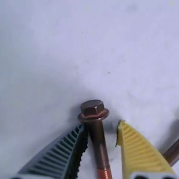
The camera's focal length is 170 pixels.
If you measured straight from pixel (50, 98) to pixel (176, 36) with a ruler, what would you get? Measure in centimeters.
9.7 cm

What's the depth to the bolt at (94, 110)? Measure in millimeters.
107 mm

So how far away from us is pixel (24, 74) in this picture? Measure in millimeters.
115 mm

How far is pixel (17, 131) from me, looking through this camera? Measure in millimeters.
124 mm

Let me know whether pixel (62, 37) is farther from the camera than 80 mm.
Yes

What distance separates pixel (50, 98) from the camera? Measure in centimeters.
12.0 cm

